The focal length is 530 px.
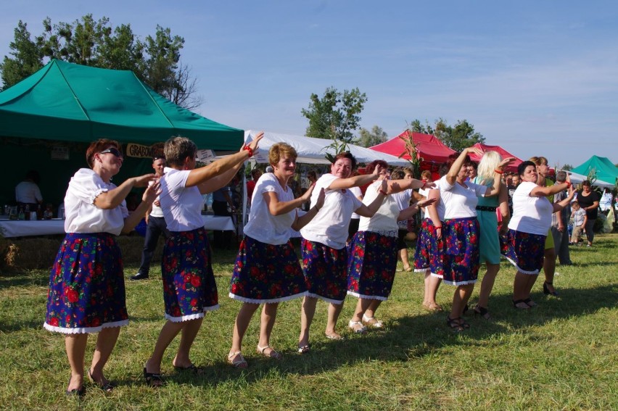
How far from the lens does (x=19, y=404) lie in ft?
10.2

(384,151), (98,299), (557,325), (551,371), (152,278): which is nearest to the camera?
(98,299)

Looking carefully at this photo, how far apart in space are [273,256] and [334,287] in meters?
0.72

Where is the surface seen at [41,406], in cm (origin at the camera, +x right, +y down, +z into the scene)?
(-156, 117, 308)

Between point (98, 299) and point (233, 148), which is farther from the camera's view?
point (233, 148)

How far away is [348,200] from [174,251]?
1.54 meters

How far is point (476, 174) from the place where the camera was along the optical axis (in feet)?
18.0

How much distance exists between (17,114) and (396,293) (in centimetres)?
604

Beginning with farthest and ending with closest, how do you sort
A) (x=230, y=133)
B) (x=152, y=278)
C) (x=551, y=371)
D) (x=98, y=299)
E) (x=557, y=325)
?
(x=230, y=133) > (x=152, y=278) > (x=557, y=325) > (x=551, y=371) > (x=98, y=299)

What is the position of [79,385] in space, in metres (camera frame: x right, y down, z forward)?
(-1.38, 1.08, 3.17)

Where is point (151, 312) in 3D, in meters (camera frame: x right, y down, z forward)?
(-1.61, 1.09, 5.38)

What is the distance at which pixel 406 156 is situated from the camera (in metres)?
15.7

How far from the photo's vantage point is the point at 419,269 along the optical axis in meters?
6.16

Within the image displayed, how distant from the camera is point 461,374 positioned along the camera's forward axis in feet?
12.4

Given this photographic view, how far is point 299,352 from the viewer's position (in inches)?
164

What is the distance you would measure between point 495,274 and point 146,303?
3.71 meters

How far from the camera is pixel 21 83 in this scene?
31.1 feet

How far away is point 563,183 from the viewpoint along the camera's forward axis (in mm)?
5789

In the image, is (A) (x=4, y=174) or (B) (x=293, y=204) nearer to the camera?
(B) (x=293, y=204)

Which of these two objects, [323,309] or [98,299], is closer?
[98,299]

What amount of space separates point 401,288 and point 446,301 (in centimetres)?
83

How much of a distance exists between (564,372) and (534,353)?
420 millimetres

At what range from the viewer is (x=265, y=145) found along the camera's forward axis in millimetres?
11766
